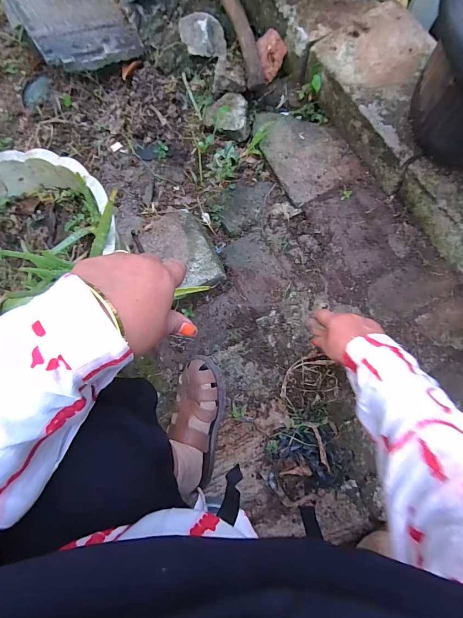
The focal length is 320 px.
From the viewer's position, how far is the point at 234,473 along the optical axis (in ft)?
1.611

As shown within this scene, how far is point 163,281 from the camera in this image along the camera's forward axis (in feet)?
0.802

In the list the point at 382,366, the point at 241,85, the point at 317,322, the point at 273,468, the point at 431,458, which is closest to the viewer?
the point at 431,458

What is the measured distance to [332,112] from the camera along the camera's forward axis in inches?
27.65

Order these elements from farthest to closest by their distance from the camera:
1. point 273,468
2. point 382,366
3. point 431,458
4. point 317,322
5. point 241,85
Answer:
point 241,85 → point 273,468 → point 317,322 → point 382,366 → point 431,458

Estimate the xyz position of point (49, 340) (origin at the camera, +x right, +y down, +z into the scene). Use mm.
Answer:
(-104, 18, 181)

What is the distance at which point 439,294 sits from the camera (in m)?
0.663

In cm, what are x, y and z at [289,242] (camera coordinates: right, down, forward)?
(12.4, -14.5, 69.3)

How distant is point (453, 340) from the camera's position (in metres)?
0.644

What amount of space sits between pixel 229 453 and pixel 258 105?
781 millimetres

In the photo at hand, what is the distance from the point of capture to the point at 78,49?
711mm

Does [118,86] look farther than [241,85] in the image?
Yes

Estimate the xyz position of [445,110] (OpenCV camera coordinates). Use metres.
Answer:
(0.326, -0.303, 0.490)

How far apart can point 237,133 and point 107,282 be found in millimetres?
662

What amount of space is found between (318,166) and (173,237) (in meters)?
0.364

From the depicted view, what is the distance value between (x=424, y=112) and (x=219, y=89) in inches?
17.28

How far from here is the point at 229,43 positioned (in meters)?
0.748

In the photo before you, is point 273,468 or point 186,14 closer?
point 273,468

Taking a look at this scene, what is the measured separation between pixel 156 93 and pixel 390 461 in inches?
34.44

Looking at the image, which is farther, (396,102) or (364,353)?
(396,102)

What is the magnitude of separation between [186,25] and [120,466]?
895 mm

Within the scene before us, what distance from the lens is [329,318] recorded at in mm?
497

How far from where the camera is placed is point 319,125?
0.725 meters
